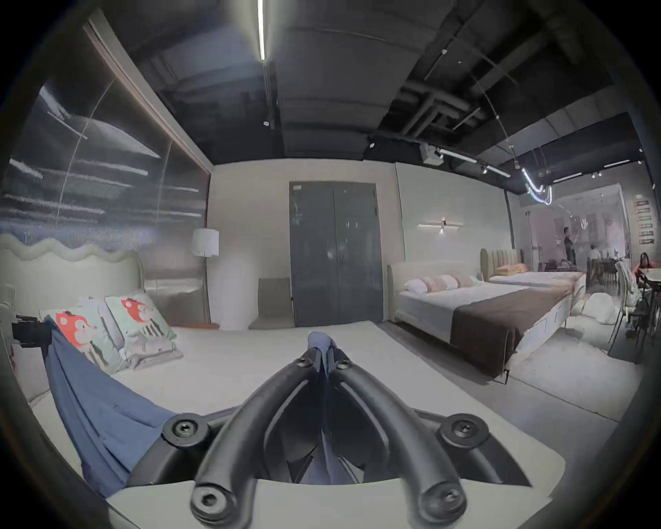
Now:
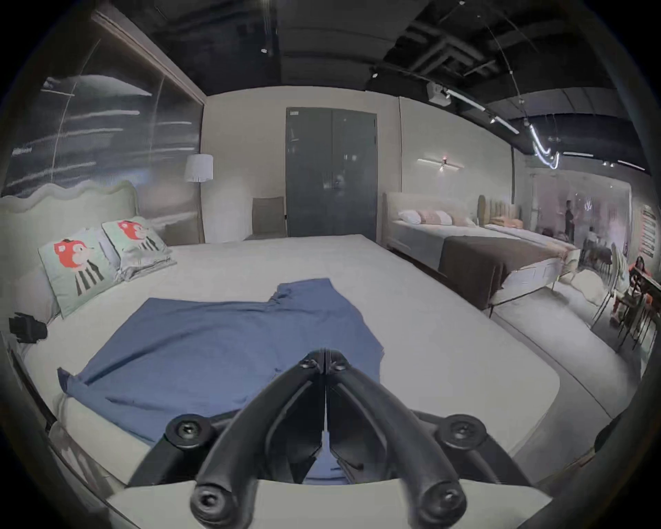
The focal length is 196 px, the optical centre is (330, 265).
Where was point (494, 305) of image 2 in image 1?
[509, 369]
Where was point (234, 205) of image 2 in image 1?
[240, 280]
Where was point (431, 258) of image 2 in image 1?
[442, 330]
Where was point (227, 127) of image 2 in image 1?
[233, 200]
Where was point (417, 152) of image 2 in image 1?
[416, 218]
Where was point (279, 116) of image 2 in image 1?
[283, 190]
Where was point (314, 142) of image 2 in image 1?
[317, 217]
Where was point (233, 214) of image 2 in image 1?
[239, 289]
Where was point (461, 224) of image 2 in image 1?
[466, 285]
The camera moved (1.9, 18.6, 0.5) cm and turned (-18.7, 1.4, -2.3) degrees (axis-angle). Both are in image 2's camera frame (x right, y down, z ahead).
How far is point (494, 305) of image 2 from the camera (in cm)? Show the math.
Match in image 1: (509, 369)
Lens distortion: too large to triangulate
Estimated depth ≈ 115.4 cm
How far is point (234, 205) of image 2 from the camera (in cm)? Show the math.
Match in image 1: (240, 280)
Lens distortion: too large to triangulate
Estimated depth ≈ 264.2 cm
